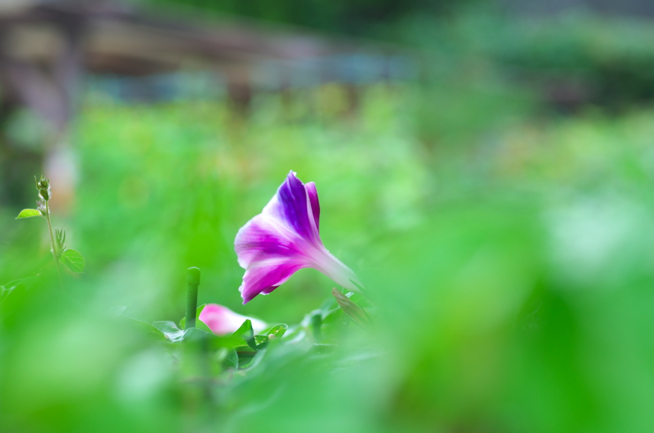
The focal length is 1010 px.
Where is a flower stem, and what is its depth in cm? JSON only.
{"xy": [53, 244], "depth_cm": 44.3}
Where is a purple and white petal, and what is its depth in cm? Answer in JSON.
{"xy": [287, 242], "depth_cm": 53.1}
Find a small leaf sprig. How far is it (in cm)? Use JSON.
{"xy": [57, 234], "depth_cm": 46.1}
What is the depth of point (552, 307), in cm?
30.3
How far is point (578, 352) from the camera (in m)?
0.298
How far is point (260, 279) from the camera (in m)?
0.528
